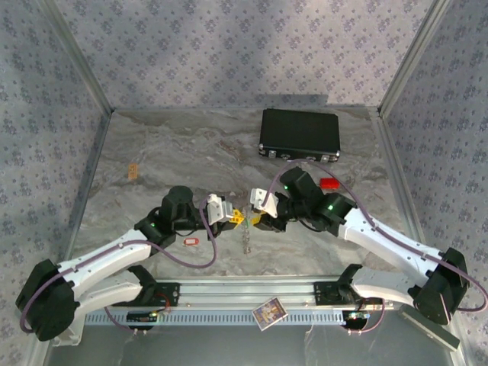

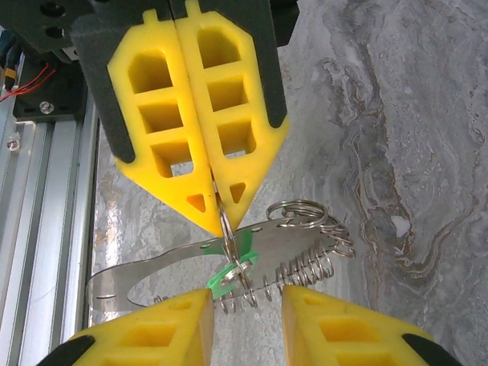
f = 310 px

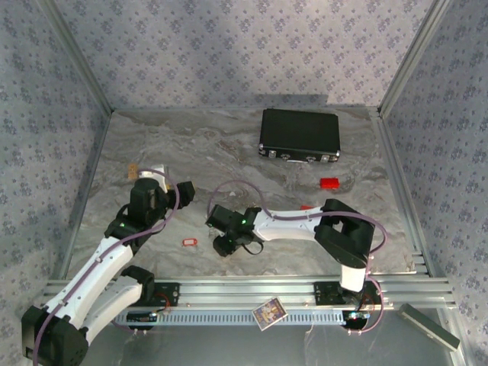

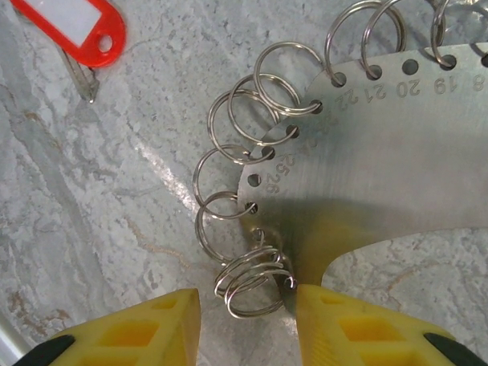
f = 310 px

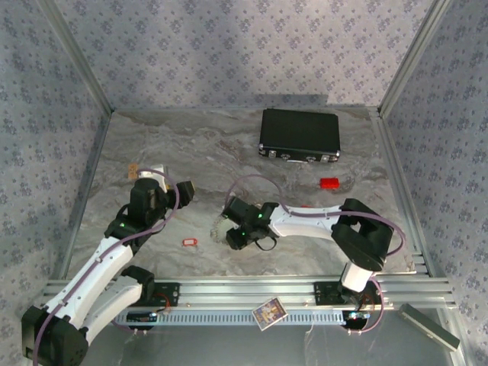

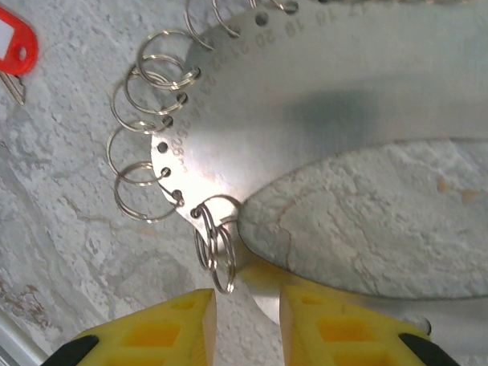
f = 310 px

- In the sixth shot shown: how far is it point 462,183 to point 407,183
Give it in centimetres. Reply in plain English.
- Around 1.5 cm.
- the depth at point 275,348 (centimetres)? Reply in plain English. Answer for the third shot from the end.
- Roughly 10.9 cm.
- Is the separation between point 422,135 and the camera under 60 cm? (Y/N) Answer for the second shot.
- Y
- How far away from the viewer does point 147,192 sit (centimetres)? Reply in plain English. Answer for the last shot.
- 12.3 cm from the camera.
